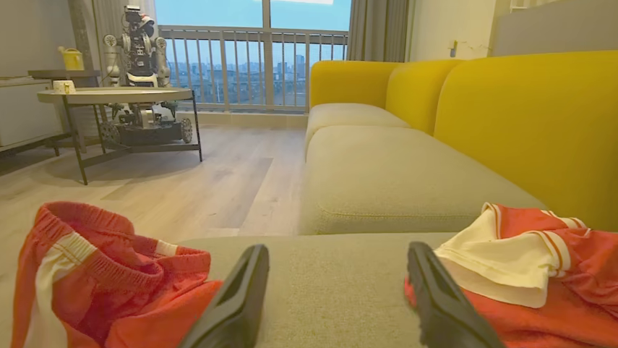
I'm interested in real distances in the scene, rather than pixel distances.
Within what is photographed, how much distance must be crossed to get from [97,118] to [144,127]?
0.360 metres

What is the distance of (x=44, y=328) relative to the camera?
0.734 ft

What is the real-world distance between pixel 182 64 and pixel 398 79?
8.609 ft

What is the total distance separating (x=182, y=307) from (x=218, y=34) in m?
4.151

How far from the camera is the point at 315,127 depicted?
6.200ft

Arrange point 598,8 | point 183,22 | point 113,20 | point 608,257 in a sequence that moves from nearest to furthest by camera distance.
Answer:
point 608,257, point 598,8, point 113,20, point 183,22

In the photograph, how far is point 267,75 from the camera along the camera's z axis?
13.486 feet

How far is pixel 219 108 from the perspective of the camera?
423.2 cm

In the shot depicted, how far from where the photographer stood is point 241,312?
0.076m

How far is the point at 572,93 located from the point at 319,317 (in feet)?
2.673

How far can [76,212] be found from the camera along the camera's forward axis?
26.4 cm

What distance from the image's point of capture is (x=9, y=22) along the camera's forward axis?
263.8cm

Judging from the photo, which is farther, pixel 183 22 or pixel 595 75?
pixel 183 22

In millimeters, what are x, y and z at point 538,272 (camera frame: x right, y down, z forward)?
(213, 90, 302)

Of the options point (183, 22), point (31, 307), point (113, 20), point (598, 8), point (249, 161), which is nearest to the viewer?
point (31, 307)

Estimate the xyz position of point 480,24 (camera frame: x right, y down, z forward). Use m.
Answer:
(0.941, -0.820, 1.983)

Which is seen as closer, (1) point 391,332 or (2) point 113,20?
(1) point 391,332

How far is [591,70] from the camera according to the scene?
756 millimetres

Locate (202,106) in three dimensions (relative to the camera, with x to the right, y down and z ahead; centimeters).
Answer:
(-118.5, -74.1, 420.7)

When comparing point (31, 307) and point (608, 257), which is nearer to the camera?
point (31, 307)

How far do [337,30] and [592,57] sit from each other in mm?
3410

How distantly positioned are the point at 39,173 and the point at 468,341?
266.7 cm

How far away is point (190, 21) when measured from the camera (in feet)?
13.250
